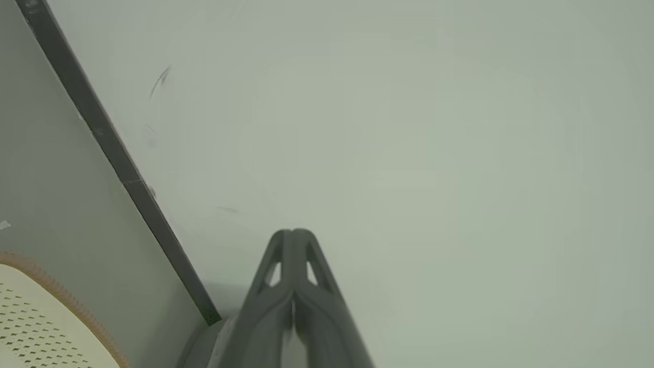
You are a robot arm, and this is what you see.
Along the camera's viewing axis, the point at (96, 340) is 37.5 cm out.
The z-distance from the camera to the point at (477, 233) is 62.0 cm.
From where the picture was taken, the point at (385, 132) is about 54.2 cm away.
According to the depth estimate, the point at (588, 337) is 70.8 cm from the camera.
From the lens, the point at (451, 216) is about 60.9 cm away.
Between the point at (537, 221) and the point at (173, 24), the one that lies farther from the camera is the point at (537, 221).
